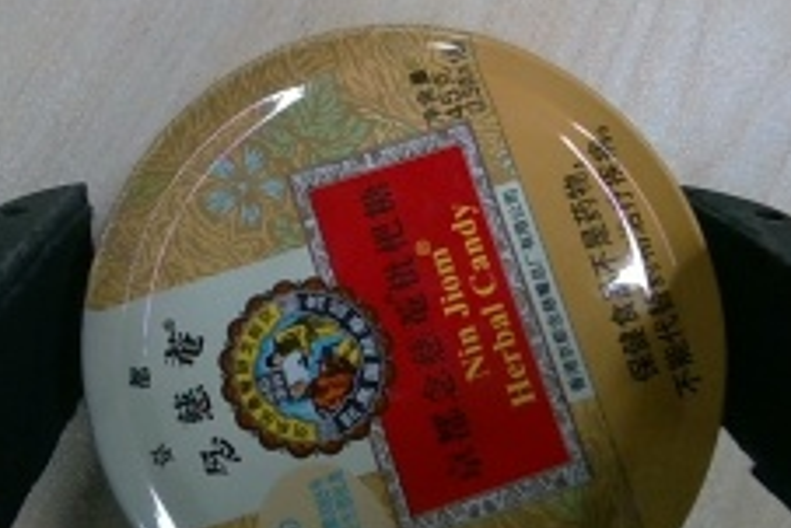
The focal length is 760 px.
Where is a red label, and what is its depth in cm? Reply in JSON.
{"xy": [474, 435], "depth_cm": 8.1}
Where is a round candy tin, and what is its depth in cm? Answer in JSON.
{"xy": [407, 326], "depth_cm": 8.2}
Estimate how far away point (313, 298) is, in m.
0.083
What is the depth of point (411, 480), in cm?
8.0
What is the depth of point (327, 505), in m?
0.079
